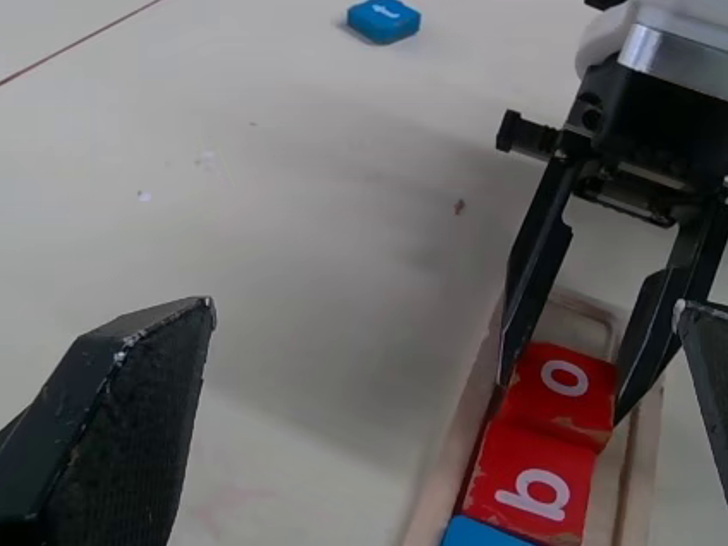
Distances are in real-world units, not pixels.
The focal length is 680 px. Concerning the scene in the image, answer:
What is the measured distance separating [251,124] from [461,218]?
0.319 ft

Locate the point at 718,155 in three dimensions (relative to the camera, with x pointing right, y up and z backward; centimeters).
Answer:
(9.4, 3.1, -17.6)

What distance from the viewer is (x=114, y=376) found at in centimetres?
7.0

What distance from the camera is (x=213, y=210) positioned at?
245mm

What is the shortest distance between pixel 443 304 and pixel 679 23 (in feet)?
0.385

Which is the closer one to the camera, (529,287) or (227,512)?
(227,512)

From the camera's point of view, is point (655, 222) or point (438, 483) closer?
point (438, 483)

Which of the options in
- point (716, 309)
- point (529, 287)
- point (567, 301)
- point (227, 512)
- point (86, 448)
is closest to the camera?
point (86, 448)

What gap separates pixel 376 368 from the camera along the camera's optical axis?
8.16 inches

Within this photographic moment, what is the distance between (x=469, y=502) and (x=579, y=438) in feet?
0.122

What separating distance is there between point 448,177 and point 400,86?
7.0 cm

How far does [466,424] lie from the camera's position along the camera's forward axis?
0.195 metres

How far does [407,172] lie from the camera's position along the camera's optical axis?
10.89 inches

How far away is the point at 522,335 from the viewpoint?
0.200m

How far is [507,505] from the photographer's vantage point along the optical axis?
17.2 centimetres

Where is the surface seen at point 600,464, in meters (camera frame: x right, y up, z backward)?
(0.068, -0.055, -0.191)

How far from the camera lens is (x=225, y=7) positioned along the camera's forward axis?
1.161ft

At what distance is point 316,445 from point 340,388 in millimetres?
20

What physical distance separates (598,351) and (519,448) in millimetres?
56

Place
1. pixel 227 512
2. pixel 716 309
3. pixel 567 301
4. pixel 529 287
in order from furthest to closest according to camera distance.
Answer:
pixel 567 301, pixel 529 287, pixel 227 512, pixel 716 309

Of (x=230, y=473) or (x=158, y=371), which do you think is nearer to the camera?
(x=158, y=371)

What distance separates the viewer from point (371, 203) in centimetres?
26.0

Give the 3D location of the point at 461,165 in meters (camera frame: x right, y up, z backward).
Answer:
(0.041, 0.045, -0.285)
